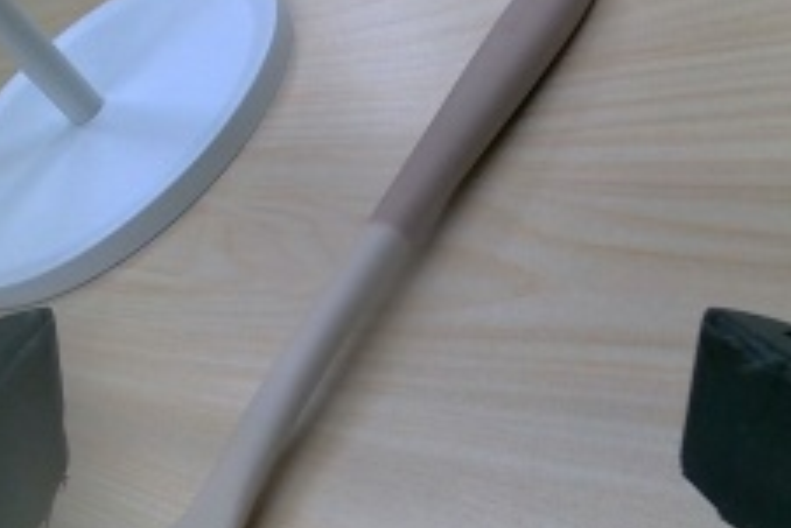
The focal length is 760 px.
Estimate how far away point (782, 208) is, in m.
0.17
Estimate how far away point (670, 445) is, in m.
0.16
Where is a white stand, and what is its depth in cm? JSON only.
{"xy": [110, 131], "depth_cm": 33.9}
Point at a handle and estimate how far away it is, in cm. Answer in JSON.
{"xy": [537, 26], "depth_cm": 22.9}
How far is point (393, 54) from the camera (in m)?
0.28
